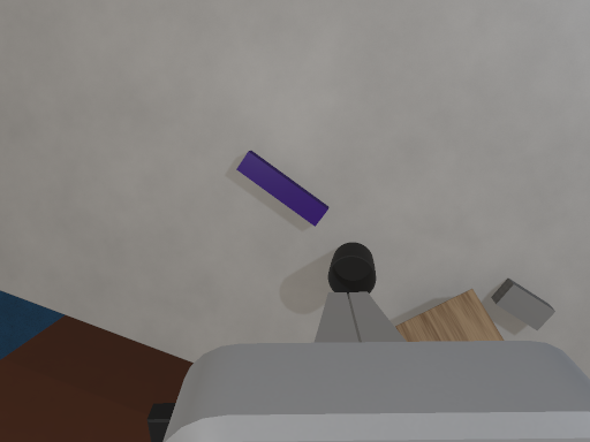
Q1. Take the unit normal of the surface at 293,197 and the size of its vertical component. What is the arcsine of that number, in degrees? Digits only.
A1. 90

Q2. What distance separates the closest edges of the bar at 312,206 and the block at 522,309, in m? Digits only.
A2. 0.16

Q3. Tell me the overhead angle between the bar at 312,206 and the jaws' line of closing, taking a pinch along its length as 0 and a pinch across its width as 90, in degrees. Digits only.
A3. 36

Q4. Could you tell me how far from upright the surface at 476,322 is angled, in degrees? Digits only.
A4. 53

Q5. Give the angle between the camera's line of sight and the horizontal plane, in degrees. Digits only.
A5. 73

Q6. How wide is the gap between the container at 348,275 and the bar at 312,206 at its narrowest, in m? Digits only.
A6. 0.03

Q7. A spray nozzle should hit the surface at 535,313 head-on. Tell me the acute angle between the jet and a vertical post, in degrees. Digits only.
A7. 0

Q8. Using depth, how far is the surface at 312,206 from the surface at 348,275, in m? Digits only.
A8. 0.07

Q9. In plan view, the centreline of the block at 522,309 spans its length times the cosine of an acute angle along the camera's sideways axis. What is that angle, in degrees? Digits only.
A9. 32

